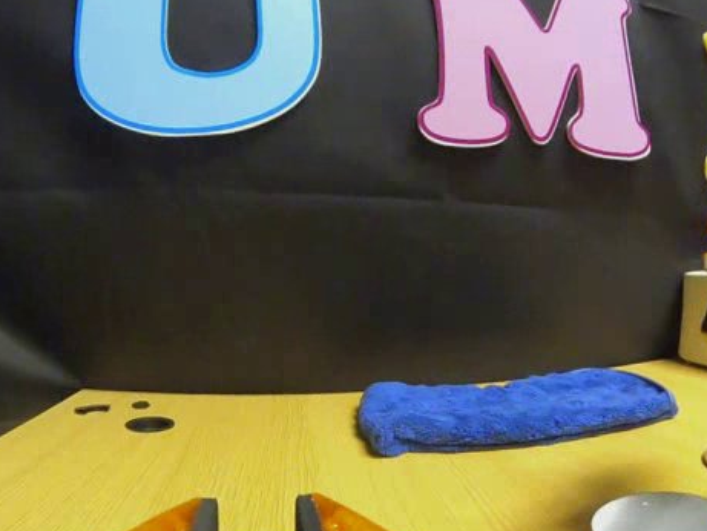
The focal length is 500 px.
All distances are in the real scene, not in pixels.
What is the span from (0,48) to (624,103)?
832mm

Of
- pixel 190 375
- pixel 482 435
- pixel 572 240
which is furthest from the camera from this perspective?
pixel 572 240

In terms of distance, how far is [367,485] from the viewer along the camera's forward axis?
35.7 centimetres

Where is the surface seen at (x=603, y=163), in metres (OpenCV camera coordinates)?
(0.355, -0.159, 0.613)

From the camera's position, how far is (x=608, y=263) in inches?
25.46

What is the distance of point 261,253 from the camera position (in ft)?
1.836

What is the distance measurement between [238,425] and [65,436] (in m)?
0.187

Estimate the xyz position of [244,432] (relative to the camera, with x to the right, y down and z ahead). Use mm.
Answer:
(-108, 197, 474)

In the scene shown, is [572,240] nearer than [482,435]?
No

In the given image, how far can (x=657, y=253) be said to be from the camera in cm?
65.9

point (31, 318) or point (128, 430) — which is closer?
point (128, 430)

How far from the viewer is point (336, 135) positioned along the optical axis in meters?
0.546

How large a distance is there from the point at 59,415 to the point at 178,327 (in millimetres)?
191

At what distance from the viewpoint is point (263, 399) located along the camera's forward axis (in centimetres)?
59.1

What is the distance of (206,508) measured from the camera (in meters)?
0.123

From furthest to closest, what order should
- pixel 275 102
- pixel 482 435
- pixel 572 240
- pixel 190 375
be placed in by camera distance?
pixel 572 240, pixel 190 375, pixel 275 102, pixel 482 435

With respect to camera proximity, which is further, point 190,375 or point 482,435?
point 190,375

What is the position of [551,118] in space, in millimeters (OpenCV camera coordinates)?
(266, -214, 582)

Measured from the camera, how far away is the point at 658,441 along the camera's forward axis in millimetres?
390

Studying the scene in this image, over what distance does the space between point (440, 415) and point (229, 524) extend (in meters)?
0.253

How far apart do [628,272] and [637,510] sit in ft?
1.736

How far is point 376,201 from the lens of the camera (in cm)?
57.1

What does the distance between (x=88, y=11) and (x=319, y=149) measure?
34.4 centimetres
